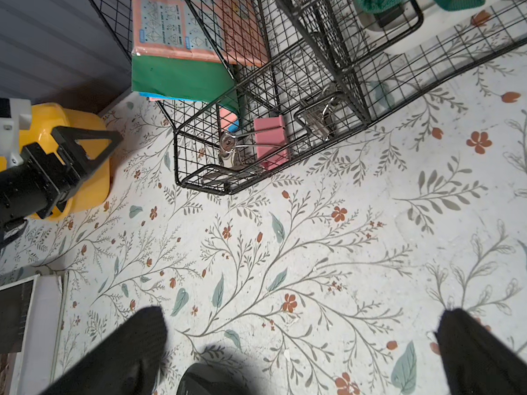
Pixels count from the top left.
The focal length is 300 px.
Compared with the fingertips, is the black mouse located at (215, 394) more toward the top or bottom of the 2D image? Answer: bottom
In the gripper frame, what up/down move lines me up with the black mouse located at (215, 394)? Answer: 20.3 centimetres down
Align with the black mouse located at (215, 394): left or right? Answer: left
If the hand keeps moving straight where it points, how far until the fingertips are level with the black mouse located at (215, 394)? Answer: 8.1 centimetres
